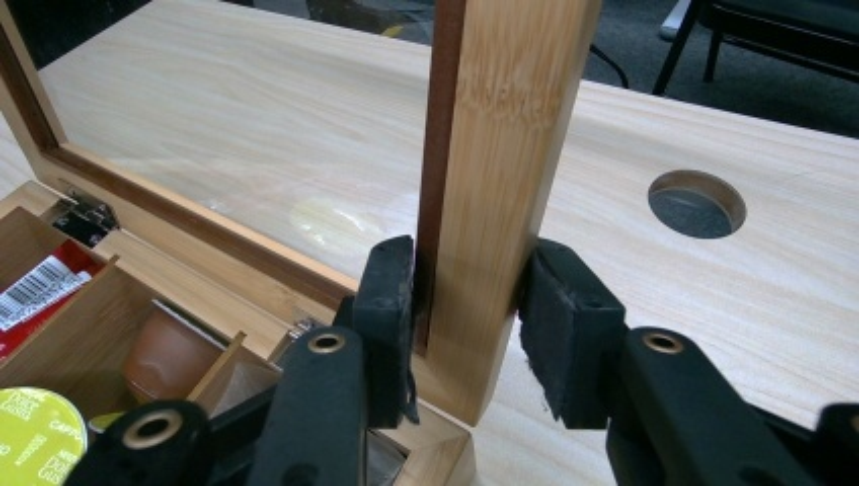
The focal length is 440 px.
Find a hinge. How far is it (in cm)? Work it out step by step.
Position in the image: (84, 219)
Edge pixels: (74, 238), (98, 198)
Size in the image = sqrt((98 - 74)^2 + (238 - 198)^2) = 47 px
Physical size: about 2.0 cm
Distance = focal length * physical size / size in the image = 440 * 2.0 / 47 = 18.7 cm
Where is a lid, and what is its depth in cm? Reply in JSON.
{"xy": [233, 118], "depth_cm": 33.3}
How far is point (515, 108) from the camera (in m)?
0.065
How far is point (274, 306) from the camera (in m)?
0.145
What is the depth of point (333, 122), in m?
0.317
